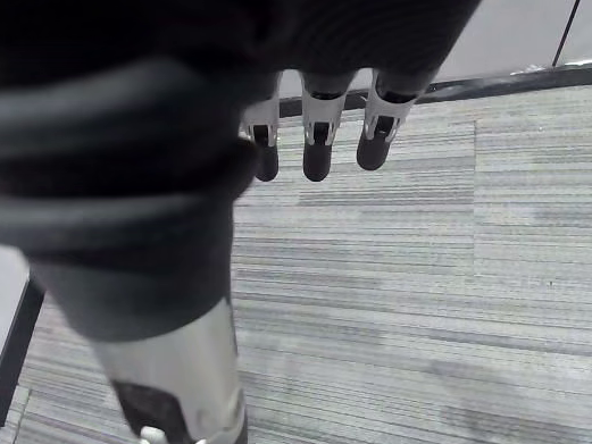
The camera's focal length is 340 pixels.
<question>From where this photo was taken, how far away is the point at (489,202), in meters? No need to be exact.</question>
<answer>0.64 m</answer>
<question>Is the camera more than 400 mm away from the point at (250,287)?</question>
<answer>Yep</answer>
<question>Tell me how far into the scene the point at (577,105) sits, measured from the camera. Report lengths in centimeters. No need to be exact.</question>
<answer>66 cm</answer>
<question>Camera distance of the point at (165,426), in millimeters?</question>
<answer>94 mm</answer>
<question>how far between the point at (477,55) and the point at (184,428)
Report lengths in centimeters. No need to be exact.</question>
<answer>71 cm</answer>
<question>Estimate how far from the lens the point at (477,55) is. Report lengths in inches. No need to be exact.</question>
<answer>24 in</answer>
